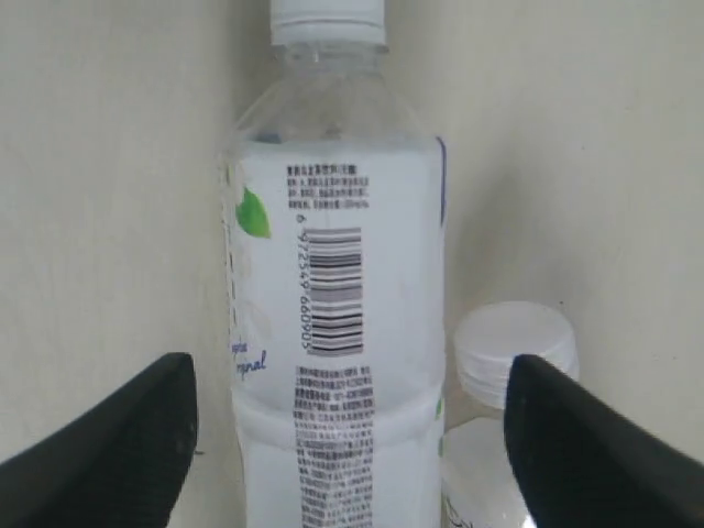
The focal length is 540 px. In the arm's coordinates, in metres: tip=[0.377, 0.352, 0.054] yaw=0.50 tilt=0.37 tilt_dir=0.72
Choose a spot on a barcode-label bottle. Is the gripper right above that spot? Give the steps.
Barcode-label bottle: pixel (331, 331)
Spot straight below the gripper: (337, 367)
Offset right in the image ≈ 0.000 m
Offset up in the image ≈ 0.008 m
Image right, in the arm's axes = (cos(yaw), sin(yaw)) = (cos(0.50), sin(0.50)) = (0.878, 0.479)
Image up, in the arm's axes = (-sin(yaw), cos(yaw)) = (-0.479, 0.878)
Move = offset right × image right + offset up × image up = 0.000 × (0.878, 0.479) + 0.008 × (-0.479, 0.878) = (-0.004, 0.007) m
Target = tip + move = (0.377, 0.352) + (-0.004, 0.007) = (0.373, 0.359) m
Length of the move = √((-0.004)² + 0.007²) = 0.008 m
Lined up (within 0.02 m)? 0.008 < 0.02, so yes
